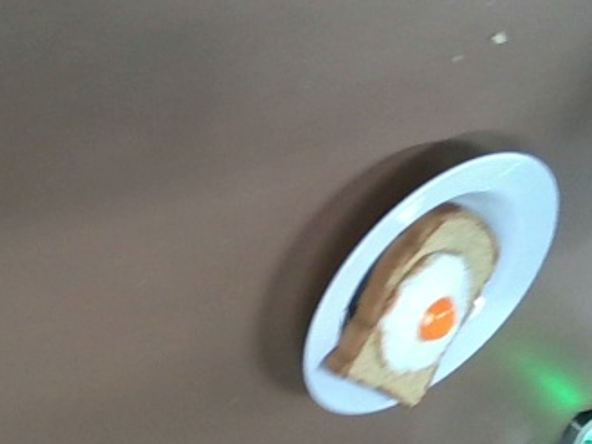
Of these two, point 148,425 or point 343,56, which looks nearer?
point 343,56

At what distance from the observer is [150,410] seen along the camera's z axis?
0.445 meters

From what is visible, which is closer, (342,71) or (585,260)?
(342,71)

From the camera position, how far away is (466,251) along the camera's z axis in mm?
498

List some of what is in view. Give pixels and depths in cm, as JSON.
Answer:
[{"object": "plate", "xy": [518, 192], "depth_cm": 49.2}]

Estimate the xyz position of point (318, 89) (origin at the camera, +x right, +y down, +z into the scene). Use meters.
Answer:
(0.011, -0.070, 0.382)

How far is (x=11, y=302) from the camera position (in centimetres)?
33.6

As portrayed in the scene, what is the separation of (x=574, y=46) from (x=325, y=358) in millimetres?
263

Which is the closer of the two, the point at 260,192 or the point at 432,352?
the point at 260,192

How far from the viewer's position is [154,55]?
1.027 ft

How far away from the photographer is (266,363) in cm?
49.1

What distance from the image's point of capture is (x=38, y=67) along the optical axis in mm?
283

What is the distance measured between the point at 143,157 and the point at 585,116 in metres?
0.358

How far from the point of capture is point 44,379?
37.6cm

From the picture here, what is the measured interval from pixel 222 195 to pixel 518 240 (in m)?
0.254

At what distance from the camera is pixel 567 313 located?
73.7 centimetres

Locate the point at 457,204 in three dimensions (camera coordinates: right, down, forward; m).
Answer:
(0.107, -0.011, 0.491)

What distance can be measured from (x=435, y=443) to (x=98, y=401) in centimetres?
43.6
